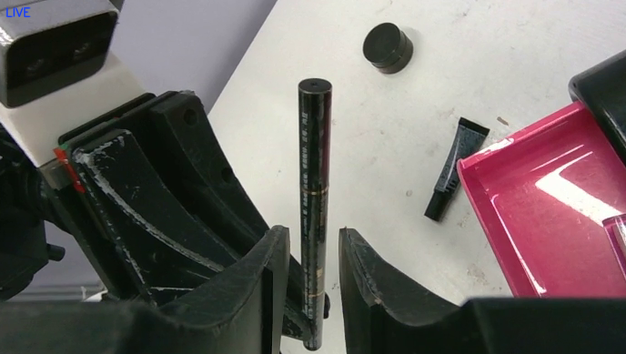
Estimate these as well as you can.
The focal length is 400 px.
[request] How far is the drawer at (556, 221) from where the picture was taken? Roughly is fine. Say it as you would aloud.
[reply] twenty centimetres
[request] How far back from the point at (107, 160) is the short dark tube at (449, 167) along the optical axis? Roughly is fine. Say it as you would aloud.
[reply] twenty-one centimetres
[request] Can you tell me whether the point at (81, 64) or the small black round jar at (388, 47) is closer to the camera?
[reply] the point at (81, 64)
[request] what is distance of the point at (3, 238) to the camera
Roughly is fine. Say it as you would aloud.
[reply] twenty-two centimetres
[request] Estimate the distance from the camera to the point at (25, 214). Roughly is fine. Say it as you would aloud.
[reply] twenty-four centimetres
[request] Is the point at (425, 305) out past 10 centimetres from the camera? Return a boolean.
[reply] false
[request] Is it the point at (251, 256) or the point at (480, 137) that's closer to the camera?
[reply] the point at (251, 256)
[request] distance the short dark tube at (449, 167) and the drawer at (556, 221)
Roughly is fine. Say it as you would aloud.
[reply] seventeen centimetres
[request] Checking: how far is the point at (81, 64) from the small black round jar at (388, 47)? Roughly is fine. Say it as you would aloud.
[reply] thirty-two centimetres
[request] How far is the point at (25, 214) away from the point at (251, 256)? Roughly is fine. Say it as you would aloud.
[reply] twenty centimetres
